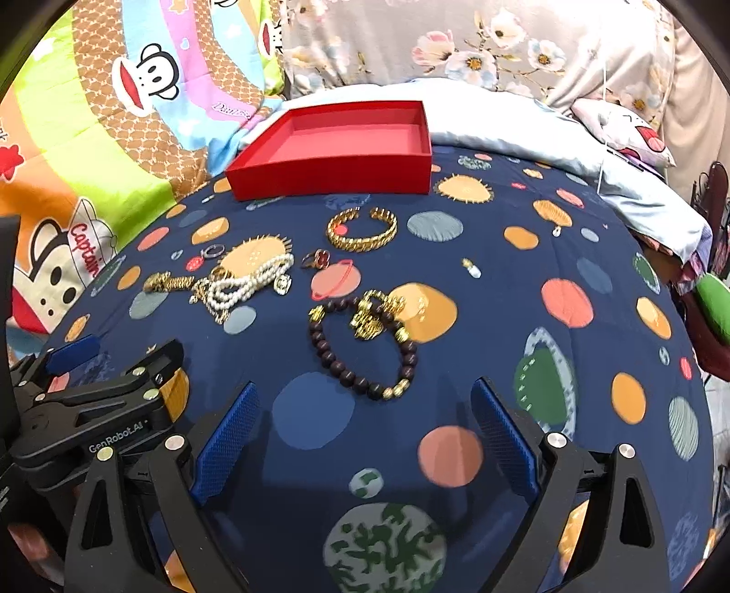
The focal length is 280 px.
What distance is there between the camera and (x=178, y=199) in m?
0.380

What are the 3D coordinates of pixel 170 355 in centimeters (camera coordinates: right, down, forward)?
(-11.4, 2.8, 13.4)

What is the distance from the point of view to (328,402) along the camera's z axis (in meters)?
0.138

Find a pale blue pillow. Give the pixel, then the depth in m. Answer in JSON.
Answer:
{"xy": [570, 151], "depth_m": 0.373}

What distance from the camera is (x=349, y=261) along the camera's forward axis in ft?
0.698

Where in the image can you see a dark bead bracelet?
(365, 342)

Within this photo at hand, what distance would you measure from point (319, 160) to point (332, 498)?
287 mm

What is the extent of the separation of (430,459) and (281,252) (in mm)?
191

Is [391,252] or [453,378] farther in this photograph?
[391,252]

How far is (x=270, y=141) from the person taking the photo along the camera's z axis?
0.369 m

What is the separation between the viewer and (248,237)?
0.250 meters

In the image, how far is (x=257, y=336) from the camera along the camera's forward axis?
0.169 metres

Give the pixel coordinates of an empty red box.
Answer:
[332,151]

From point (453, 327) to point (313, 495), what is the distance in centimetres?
12.0

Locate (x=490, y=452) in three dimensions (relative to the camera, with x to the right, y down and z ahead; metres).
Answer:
(0.058, 0.069, 0.111)

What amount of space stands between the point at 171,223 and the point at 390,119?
0.388 metres

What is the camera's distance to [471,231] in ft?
0.762

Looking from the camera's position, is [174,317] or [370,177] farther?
[370,177]

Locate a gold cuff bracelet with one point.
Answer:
[362,230]

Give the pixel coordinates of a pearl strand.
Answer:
(248, 283)

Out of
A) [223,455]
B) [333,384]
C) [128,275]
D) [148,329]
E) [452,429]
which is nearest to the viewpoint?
[223,455]

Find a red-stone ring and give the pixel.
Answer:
(319, 260)

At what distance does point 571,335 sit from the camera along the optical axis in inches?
5.87
